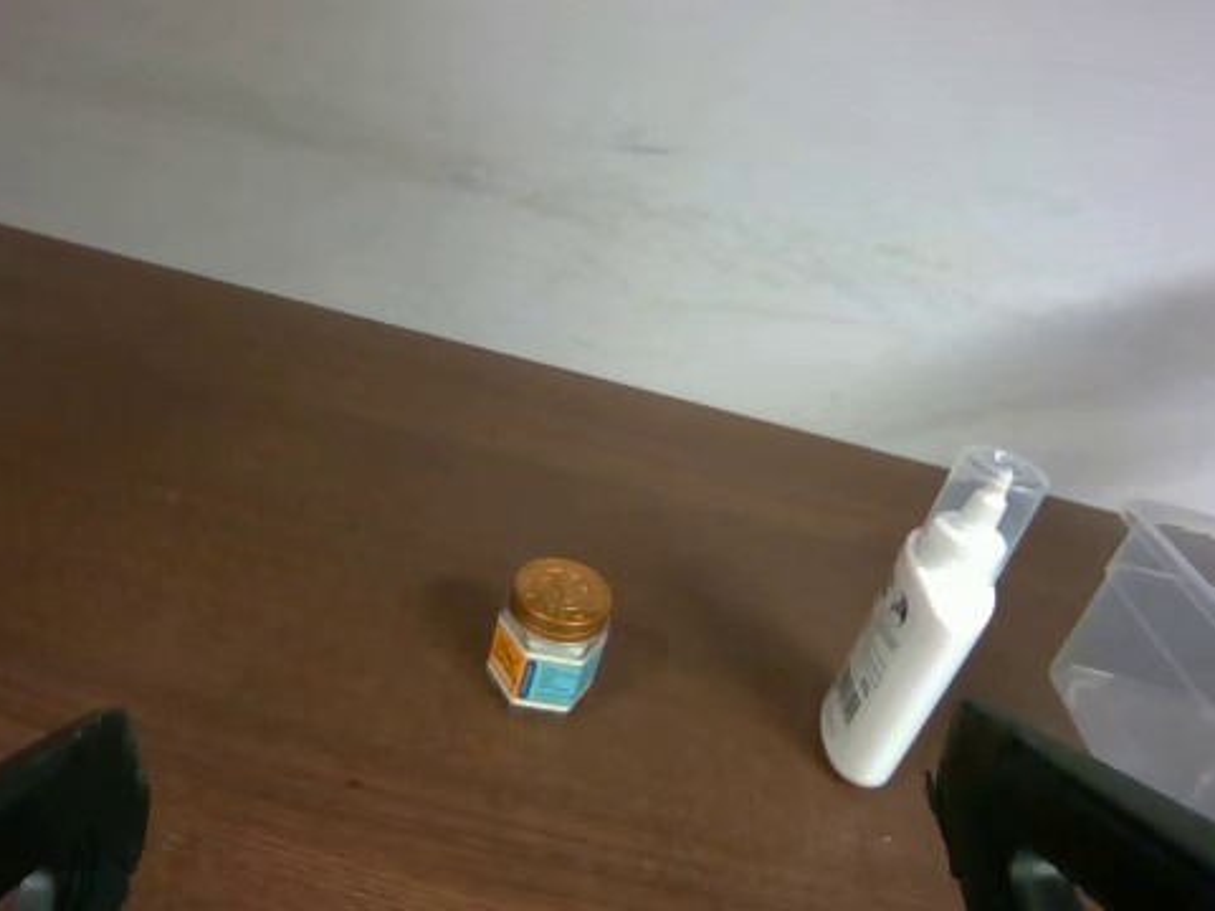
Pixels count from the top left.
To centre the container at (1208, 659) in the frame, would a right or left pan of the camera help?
right
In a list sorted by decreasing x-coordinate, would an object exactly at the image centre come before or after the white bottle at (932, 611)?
after
